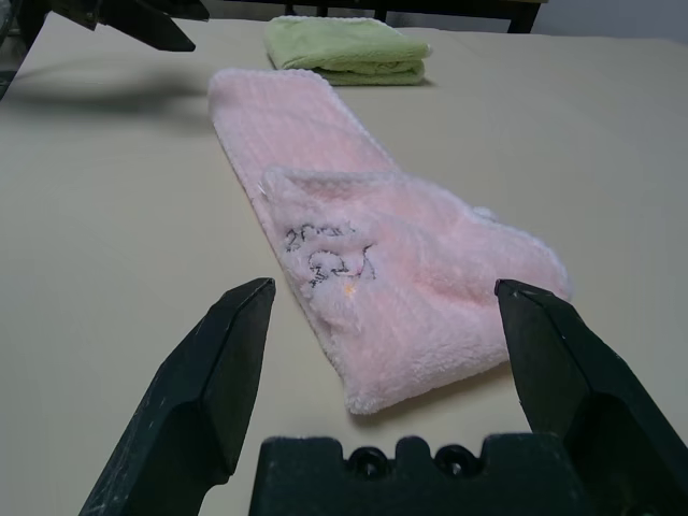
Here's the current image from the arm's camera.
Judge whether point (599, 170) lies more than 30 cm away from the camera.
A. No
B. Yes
B.
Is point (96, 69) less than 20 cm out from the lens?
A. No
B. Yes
A.
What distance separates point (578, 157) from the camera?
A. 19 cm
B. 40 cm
B.
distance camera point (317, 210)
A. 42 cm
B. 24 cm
B.
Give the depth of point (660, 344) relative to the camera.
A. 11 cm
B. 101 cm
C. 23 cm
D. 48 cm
C.
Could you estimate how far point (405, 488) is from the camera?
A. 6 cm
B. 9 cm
A.
